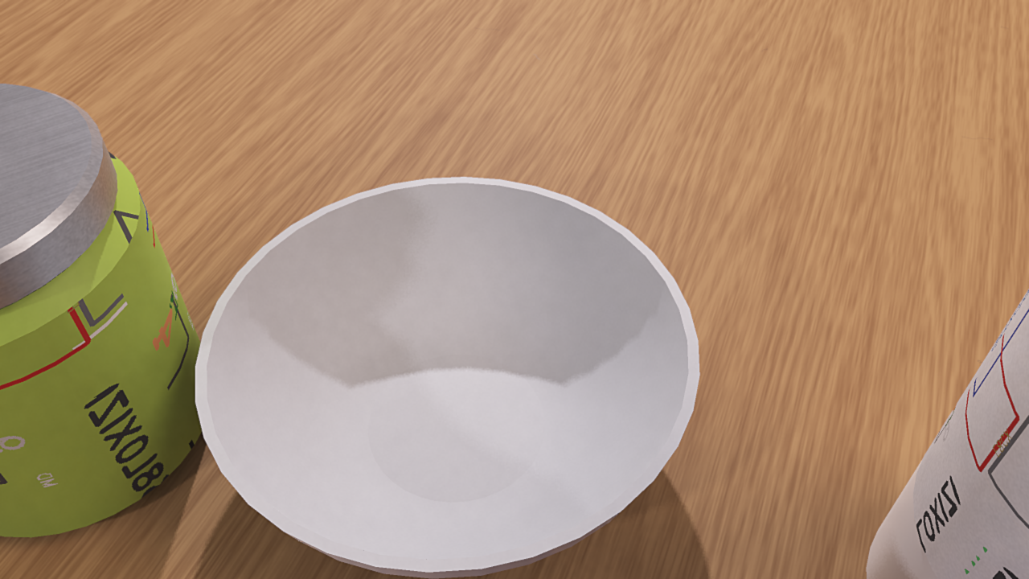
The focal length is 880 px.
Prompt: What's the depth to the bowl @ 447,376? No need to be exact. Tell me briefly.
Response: Maybe 0.29 m.

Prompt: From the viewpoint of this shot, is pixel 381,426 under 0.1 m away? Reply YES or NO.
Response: NO

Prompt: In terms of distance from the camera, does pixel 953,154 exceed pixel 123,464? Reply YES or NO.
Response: YES

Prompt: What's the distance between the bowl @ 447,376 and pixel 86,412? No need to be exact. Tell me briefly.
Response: Best guess: 0.11 m.

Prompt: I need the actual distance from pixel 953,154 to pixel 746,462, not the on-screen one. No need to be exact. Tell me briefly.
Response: Looks like 0.19 m.

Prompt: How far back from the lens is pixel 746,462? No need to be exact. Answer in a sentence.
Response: The depth is 0.27 m.

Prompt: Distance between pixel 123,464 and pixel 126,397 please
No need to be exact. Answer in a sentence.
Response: It comes to 0.02 m.

